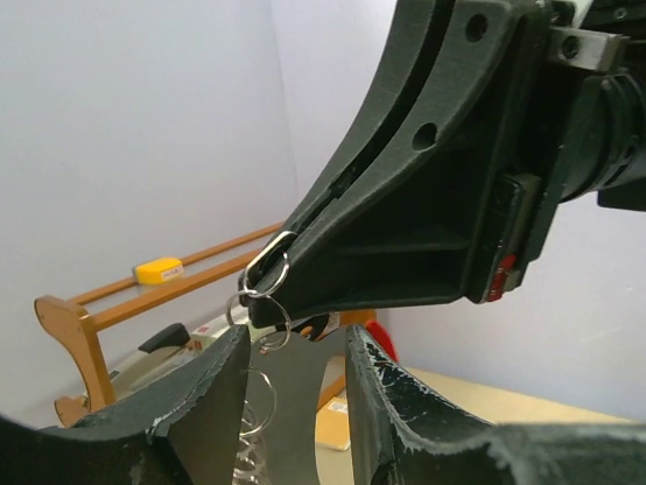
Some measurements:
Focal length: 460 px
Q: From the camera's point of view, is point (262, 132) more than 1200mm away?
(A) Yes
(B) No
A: B
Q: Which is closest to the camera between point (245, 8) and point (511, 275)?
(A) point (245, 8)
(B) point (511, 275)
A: B
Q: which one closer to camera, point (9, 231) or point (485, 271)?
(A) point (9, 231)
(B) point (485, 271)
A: B
